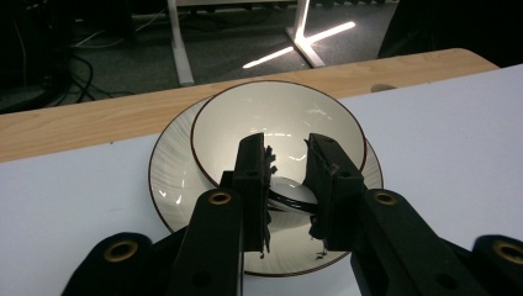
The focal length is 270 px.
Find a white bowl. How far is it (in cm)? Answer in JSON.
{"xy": [280, 109], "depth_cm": 21.8}
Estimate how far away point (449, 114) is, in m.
0.320
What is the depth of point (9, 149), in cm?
26.4
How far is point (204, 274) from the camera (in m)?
0.050
